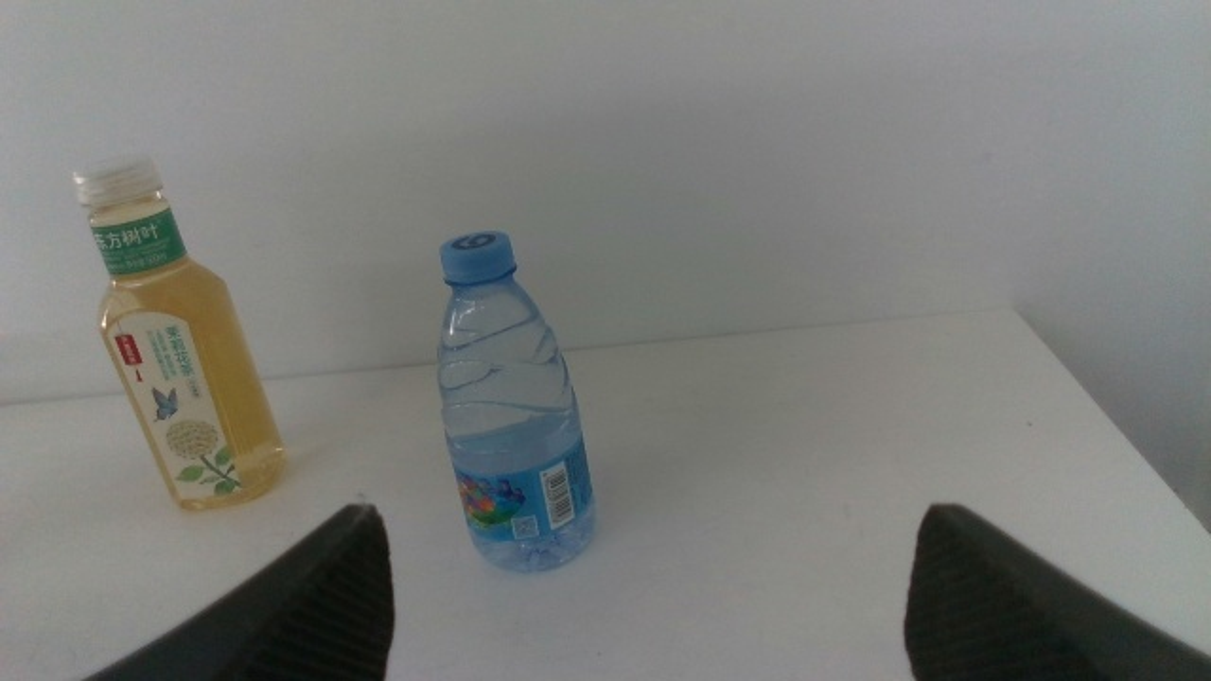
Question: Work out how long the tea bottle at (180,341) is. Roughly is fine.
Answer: 20 cm

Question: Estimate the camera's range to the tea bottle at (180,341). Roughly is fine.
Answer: 47 cm

